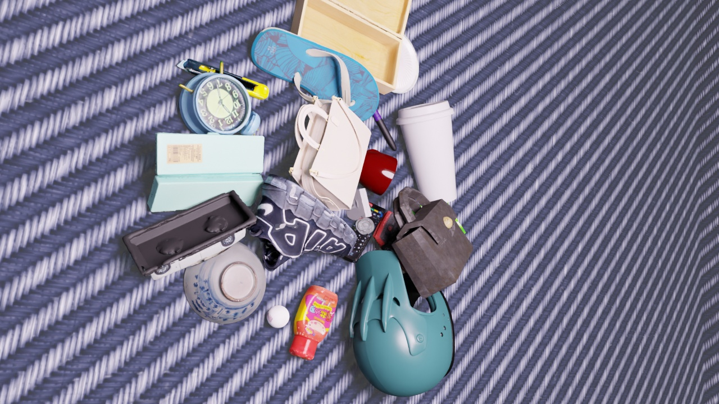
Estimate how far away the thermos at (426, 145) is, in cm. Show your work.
Opposite edges: (426, 103), (430, 201)
True size parallel to the image plane ≈ 22.4 cm
Apparent size = √((430 - 426)² + (201 - 103)²) = 98 px
Focal length ≈ 520 px
Distance = focal length × true size / apparent size = 520 × 22.4 / 98 = 118.9 cm
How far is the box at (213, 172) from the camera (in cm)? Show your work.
Opposite edges: (153, 180), (263, 180)
True size parallel to the image plane ≈ 18.2 cm
Apparent size = 263 - 153 = 110 px
Distance = focal length × true size / apparent size = 520 × 18.2 / 110 = 86.0 cm
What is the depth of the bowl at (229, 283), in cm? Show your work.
Opposite edges: (190, 306), (264, 269)
True size parallel to the image plane ≈ 14.2 cm
Apparent size = √((264 - 190)² + (306 - 269)²) = 83 px
Distance = focal length × true size / apparent size = 520 × 14.2 / 83 = 89.0 cm
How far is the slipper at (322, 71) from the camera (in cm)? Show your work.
Opposite edges: (254, 38), (379, 100)
True size parallel to the image plane ≈ 27.4 cm
Apparent size = √((379 - 254)² + (100 - 38)²) = 140 px
Distance = focal length × true size / apparent size = 520 × 27.4 / 140 = 101.8 cm
